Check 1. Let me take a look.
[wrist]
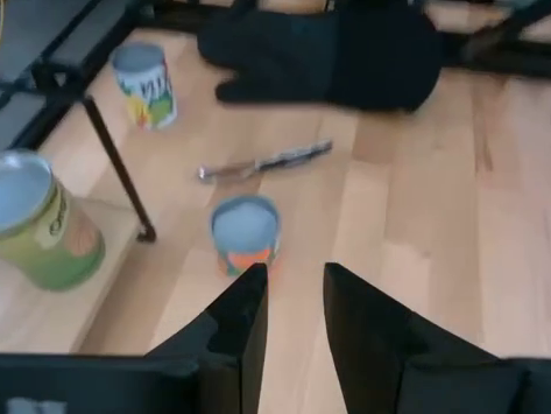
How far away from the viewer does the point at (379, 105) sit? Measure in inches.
Approximately 19.1 inches

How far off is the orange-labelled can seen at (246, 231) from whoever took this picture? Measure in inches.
Approximately 13.2 inches

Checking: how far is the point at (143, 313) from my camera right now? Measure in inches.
Approximately 13.5 inches

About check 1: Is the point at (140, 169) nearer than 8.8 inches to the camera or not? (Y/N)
N

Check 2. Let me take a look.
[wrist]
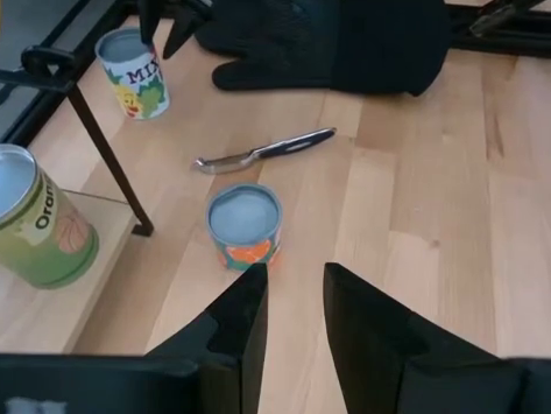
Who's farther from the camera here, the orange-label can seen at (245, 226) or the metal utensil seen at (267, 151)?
The metal utensil

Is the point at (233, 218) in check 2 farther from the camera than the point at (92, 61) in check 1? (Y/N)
N

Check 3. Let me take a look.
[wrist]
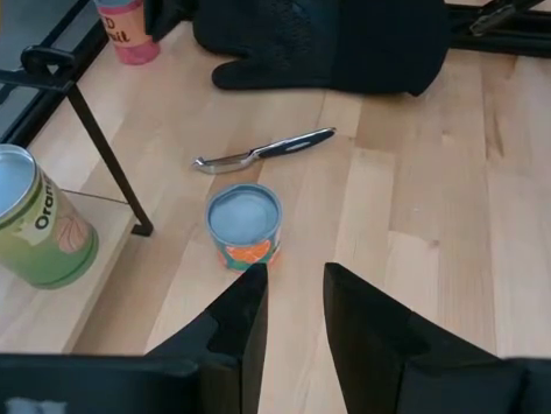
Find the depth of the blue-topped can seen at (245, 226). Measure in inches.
Approximately 12.5 inches

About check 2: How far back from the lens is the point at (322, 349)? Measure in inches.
Approximately 12.3 inches

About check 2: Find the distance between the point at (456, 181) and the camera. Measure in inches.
Approximately 15.9 inches

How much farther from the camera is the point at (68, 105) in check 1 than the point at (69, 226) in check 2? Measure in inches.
9.0 inches

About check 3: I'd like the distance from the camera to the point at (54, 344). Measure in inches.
Approximately 10.7 inches

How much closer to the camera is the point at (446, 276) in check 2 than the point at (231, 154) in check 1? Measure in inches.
4.4 inches

